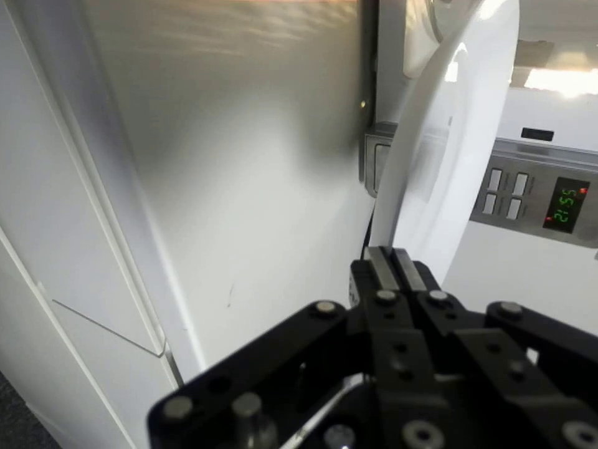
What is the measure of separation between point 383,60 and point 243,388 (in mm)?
400

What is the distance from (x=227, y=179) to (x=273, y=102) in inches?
2.77

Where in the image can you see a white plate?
(474,118)

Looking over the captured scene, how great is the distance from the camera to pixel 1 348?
2.654 feet

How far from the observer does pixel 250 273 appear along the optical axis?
347 mm

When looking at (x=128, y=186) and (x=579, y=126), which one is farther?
(x=579, y=126)

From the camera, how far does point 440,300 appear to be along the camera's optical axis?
12.4 centimetres

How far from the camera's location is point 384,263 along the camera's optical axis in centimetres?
15.5

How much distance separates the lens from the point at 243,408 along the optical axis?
0.08 metres

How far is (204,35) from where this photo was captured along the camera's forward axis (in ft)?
0.80

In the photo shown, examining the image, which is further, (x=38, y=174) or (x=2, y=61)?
(x=38, y=174)

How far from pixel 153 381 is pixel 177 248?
0.708ft

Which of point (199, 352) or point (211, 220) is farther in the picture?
point (199, 352)

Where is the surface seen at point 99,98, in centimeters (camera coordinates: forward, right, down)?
(20.4, -9.5, -6.0)

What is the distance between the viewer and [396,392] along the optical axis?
0.262ft

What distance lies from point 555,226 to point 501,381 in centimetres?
36.7

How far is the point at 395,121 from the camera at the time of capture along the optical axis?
1.475ft

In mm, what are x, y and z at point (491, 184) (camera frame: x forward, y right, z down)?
(403, 182, -38)
